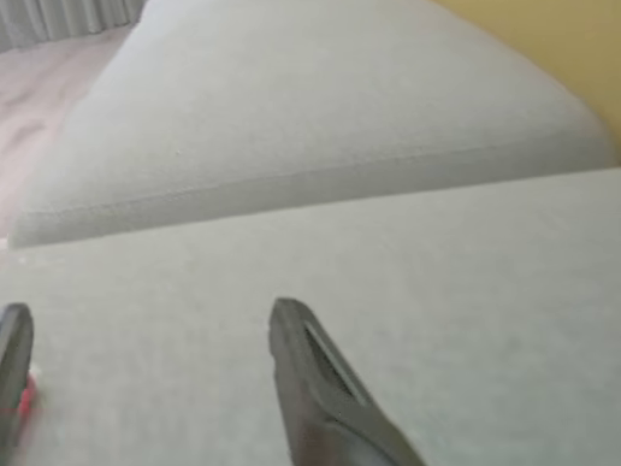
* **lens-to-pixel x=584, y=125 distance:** 22.8 inches
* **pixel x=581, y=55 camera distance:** 26.5 inches
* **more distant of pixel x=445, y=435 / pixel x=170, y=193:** Pixel x=170, y=193
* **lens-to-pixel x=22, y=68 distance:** 112.6 inches
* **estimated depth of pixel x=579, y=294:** 11.0 inches
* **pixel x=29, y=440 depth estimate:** 8.2 inches
